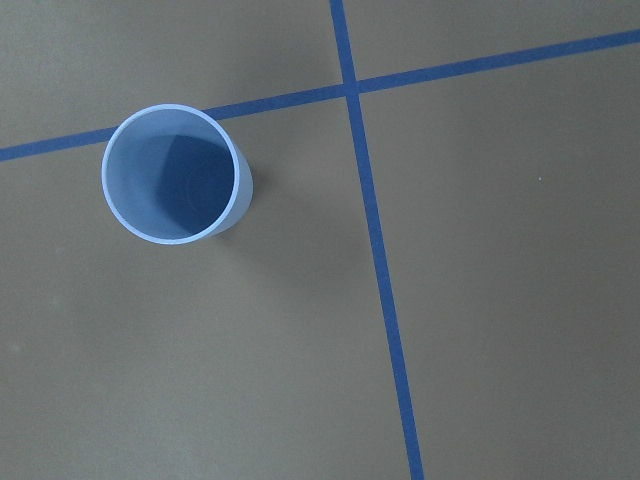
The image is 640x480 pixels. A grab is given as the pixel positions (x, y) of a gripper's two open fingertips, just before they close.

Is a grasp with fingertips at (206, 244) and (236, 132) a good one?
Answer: Yes

